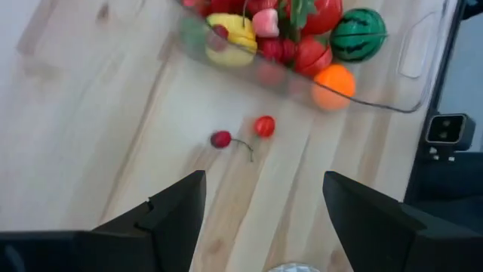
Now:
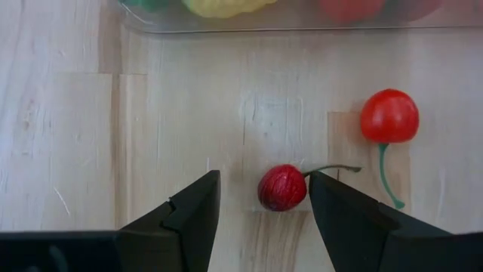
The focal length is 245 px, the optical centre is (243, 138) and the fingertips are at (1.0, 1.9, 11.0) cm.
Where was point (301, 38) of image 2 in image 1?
[246, 84]
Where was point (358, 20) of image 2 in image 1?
[268, 86]
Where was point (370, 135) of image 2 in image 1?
[255, 131]
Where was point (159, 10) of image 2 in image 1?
[194, 48]
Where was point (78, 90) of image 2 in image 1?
[145, 63]
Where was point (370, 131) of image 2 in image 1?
[255, 130]
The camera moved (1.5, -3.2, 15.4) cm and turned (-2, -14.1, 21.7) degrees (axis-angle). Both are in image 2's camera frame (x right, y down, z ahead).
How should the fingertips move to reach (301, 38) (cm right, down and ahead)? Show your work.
In image 1: (246, 84)
Lens distortion: small
With the camera's turn undone = (246, 84) rotated by (2, 14.1, -21.7) degrees = (284, 65)
Disparity in y = 65 - 38 = 27 px
Pixels from centre = 65 - 138 = -73 px
Depth = (focal length * move down - pixels from centre * move ahead) / disparity = (245 * (-3.2) - (-73) * 15.4) / 27 = (-784 - (-1124.2)) / 27 = 340.2 / 27 = 12.6 cm
Right of the camera = (x - centre x) * depth / focal length = (301 - 243) * 12.6 / 245 = 3.0 cm
Down from the camera = (y - centre y) * depth / focal length = (38 - 138) * 12.6 / 245 = -5.1 cm
Offset = (right, down, depth) - fingertips = (3.0, -5.1, 12.6) - (1.0, 1.9, 11.0) = (2.0, -7.0, 1.6) cm
Would closing now pinch that exact spot? no
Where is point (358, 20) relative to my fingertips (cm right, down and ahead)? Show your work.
In image 1: (268, 86)
Lens distortion: too large to triangulate
Estimated depth: about 11.6 cm
Right of the camera = (x - centre x) * depth / focal length = (358 - 243) * 11.6 / 245 = 5.4 cm
Down from the camera = (y - centre y) * depth / focal length = (20 - 138) * 11.6 / 245 = -5.6 cm
Offset = (right, down, depth) - fingertips = (5.4, -5.6, 11.6) - (1.0, 1.9, 11.0) = (4.4, -7.5, 0.6) cm
Would closing now pinch that exact spot? no
